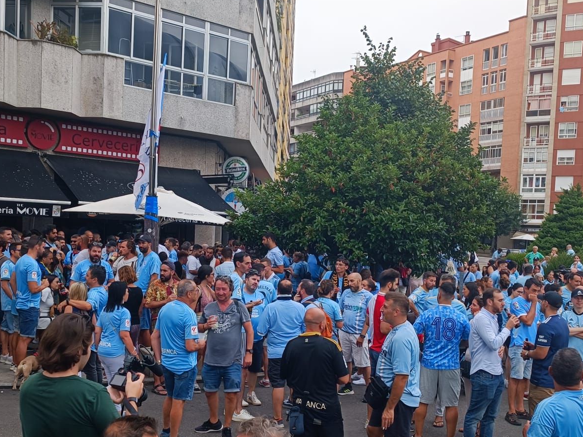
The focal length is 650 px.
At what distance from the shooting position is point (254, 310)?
33.5 ft

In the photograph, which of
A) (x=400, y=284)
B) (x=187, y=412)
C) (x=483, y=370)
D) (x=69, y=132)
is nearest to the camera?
(x=483, y=370)

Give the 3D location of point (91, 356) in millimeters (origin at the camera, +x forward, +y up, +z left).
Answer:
(7714, -1660, 2408)

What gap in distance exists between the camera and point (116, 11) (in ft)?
65.0

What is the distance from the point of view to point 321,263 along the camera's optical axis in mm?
15086

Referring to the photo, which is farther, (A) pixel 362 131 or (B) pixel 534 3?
(B) pixel 534 3

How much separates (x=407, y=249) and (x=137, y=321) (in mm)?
6495

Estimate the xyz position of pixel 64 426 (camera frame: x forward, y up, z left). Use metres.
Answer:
(3.04, -1.00, 1.09)

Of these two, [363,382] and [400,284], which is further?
[400,284]

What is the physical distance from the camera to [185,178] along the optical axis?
21281 mm

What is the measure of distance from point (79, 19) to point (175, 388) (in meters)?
15.6

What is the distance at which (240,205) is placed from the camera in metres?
22.4

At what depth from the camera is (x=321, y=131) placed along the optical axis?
54.6 ft

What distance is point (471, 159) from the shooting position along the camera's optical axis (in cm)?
1695

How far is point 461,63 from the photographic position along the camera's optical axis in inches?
2790

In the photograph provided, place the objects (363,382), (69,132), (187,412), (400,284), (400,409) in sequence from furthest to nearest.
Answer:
(69,132)
(400,284)
(363,382)
(187,412)
(400,409)

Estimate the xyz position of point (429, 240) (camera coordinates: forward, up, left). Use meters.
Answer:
(14.13, -0.48, -2.97)

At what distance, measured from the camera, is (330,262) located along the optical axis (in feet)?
48.4

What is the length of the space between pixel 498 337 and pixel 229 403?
307cm

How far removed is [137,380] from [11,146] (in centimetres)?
1654

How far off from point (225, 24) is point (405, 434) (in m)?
18.7

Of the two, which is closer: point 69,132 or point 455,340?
point 455,340

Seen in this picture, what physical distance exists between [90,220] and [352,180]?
9982 mm
